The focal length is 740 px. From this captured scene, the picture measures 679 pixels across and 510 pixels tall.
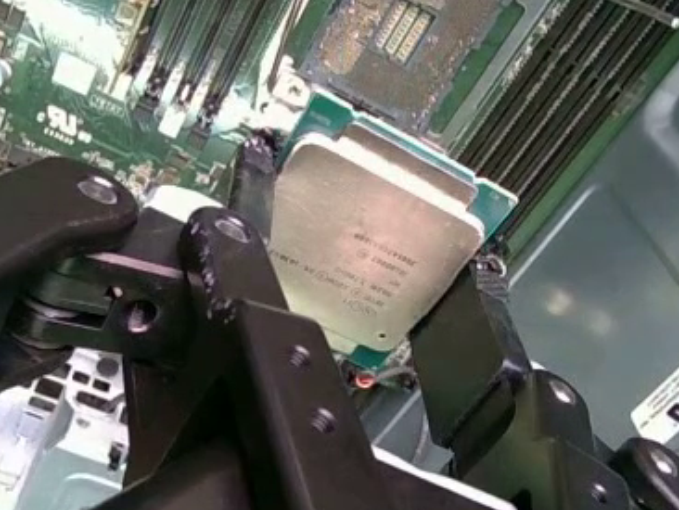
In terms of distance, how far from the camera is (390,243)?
14.7 cm

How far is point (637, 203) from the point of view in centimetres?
25.4

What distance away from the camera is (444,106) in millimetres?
269

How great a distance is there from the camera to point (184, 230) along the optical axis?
0.114 m

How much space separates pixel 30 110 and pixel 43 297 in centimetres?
19.1

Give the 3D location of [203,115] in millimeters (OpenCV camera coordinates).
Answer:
(-49, -50, 265)

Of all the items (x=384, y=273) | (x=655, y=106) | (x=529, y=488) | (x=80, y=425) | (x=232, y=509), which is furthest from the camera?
(x=655, y=106)

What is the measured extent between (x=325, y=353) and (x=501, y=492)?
3.7 centimetres

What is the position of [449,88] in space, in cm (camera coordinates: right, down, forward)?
(3.9, -5.9, 26.5)

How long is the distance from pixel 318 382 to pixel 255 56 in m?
0.193

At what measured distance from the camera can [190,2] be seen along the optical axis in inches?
9.64

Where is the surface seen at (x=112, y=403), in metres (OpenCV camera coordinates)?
(-0.105, 0.069, 0.332)

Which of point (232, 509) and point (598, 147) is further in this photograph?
point (598, 147)

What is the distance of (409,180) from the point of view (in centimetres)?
14.3

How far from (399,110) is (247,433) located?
205 millimetres

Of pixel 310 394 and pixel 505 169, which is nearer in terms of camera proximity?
pixel 310 394

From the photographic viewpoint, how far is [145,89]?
254 millimetres

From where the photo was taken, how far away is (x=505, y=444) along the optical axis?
0.378 feet

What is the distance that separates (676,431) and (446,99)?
13.4cm

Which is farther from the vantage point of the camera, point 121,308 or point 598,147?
point 598,147

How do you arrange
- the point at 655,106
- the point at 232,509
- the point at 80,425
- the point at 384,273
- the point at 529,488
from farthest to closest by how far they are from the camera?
1. the point at 655,106
2. the point at 80,425
3. the point at 384,273
4. the point at 529,488
5. the point at 232,509

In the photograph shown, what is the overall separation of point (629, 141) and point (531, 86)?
43mm

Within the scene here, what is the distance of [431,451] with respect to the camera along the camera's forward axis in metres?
0.305
